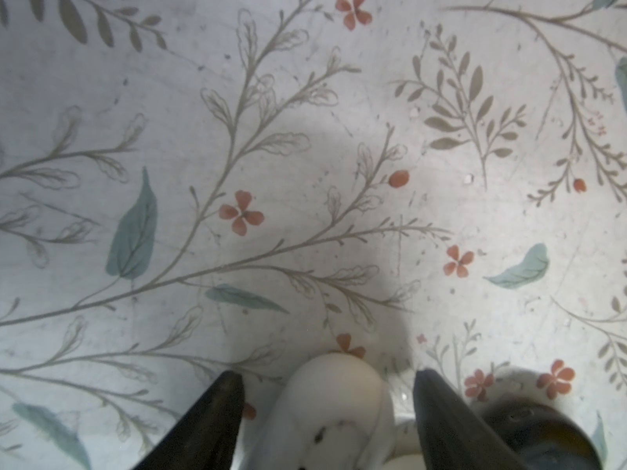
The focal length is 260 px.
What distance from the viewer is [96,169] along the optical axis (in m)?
0.089

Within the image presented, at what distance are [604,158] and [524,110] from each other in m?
0.039

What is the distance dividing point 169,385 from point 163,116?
3.45 inches

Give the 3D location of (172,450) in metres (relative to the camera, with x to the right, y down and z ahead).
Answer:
(-0.032, 0.047, 0.062)

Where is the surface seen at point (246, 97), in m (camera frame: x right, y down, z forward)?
(-0.022, -0.043, 0.090)

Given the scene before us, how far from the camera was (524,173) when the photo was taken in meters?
0.098

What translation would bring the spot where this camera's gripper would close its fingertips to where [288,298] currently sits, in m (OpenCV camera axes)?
(-0.013, -0.029, 0.002)

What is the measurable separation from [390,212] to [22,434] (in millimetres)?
148

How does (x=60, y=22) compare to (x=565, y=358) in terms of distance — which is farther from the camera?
(x=565, y=358)

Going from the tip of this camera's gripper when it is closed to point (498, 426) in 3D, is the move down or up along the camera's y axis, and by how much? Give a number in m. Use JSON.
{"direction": "down", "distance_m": 0.019}

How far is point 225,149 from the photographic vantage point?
0.299 feet

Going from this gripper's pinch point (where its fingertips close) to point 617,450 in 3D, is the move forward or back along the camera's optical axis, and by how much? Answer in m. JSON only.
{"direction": "forward", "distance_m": 0.017}

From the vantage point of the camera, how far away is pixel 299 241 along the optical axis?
0.096 m

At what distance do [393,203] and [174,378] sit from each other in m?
0.099

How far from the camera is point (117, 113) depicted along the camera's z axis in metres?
0.088

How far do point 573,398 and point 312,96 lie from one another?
0.159m

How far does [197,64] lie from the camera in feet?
0.289

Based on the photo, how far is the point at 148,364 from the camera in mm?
96

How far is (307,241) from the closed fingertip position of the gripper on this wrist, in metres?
0.049

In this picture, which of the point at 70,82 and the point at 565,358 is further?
the point at 565,358

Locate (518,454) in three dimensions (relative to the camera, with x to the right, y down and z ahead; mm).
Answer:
(73, 74, 91)

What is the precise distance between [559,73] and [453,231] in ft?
0.225

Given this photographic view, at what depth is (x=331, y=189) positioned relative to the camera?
0.095 m

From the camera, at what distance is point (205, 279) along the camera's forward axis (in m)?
0.095
